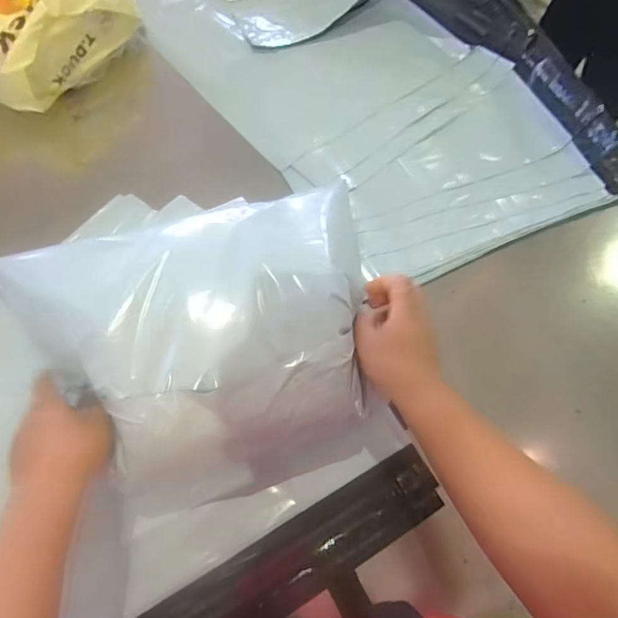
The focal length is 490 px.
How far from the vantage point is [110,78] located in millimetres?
782

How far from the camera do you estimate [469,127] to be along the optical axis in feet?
2.430

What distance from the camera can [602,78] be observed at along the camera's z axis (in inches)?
61.04

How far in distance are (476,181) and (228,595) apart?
0.615 metres

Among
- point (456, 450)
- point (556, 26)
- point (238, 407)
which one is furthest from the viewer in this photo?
point (556, 26)

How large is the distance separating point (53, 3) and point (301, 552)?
756 millimetres

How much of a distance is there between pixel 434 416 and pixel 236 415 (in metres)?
0.168

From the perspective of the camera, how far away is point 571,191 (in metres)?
0.722

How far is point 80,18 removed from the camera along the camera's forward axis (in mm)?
701

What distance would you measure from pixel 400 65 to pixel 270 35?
0.689 feet

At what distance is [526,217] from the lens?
2.322ft

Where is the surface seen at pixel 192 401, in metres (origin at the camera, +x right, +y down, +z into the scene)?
(-0.102, 0.081, 0.423)

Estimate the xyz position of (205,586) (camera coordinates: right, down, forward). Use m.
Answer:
(-0.104, 0.278, 0.473)

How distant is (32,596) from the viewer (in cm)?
31.0

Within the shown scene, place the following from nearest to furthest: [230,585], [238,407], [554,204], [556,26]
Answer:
[238,407] → [230,585] → [554,204] → [556,26]

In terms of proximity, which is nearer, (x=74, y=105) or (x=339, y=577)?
(x=339, y=577)

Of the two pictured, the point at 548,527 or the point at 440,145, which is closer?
the point at 548,527

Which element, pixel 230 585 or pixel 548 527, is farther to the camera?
pixel 230 585

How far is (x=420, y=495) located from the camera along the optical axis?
1.718 ft

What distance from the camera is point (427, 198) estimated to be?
71.4 cm

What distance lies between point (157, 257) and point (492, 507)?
0.354m

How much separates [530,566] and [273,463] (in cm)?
26.8

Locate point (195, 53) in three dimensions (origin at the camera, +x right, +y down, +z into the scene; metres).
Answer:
(-0.180, -0.402, 0.801)
